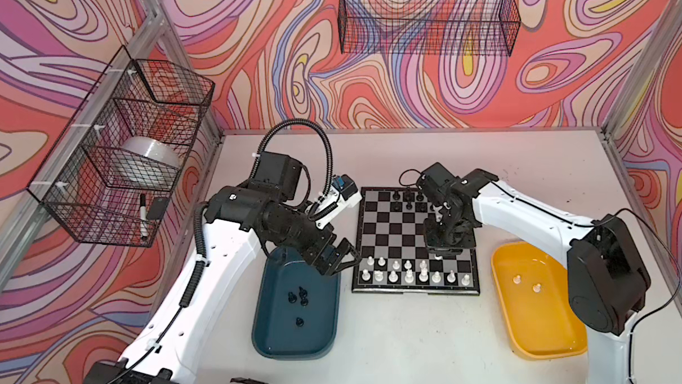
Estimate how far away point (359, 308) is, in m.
0.909
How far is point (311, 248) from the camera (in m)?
0.666
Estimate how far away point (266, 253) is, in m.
0.609
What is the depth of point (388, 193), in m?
1.071
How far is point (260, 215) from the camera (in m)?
0.525
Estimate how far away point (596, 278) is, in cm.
50.1
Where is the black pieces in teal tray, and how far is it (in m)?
(303, 297), 0.892 m
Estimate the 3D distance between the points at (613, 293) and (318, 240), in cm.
42.4
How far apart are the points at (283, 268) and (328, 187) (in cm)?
37.1
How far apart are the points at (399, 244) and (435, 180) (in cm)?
28.2
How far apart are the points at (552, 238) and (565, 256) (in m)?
0.027
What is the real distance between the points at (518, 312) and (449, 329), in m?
0.161
